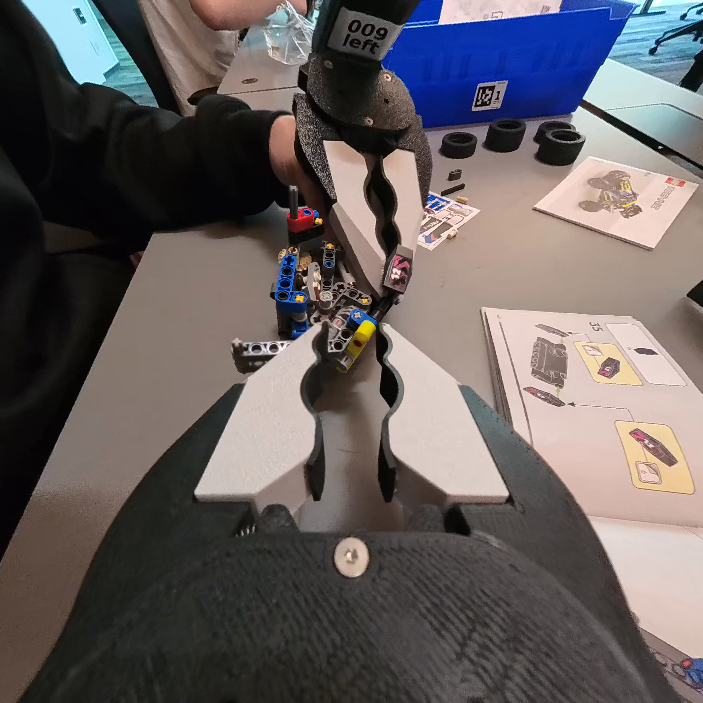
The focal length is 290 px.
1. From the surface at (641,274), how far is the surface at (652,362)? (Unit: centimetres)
10.1 centimeters
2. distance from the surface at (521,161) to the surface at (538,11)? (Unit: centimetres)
30.5 centimeters
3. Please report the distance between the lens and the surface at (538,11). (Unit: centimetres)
44.2 centimeters
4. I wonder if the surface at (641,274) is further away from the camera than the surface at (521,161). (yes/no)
No
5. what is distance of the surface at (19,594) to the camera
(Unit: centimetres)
13.9 centimeters
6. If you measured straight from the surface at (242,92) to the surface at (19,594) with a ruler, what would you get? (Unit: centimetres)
76.1 centimeters
